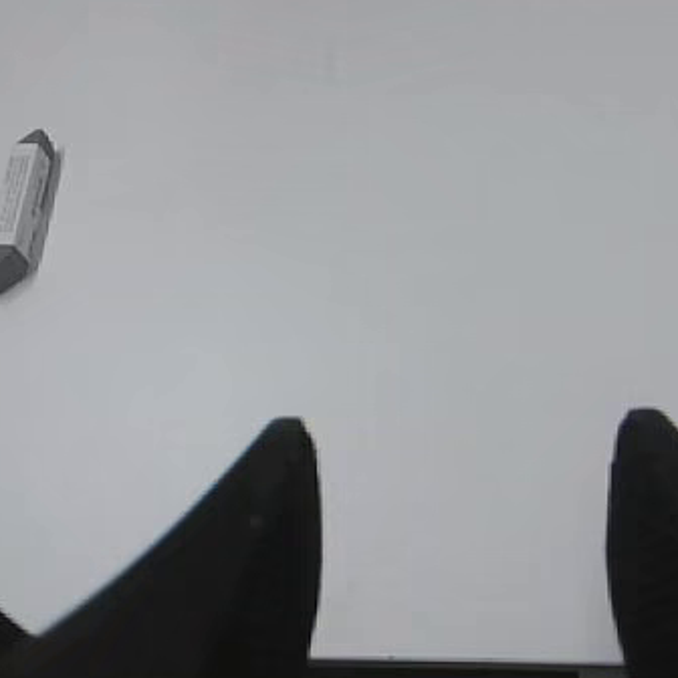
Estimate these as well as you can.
### Estimate how much forward motion is left before the fingertips come level with the eraser.
248mm.

### What side-to-side motion aligns the claw with the eraser?
Left 158mm.

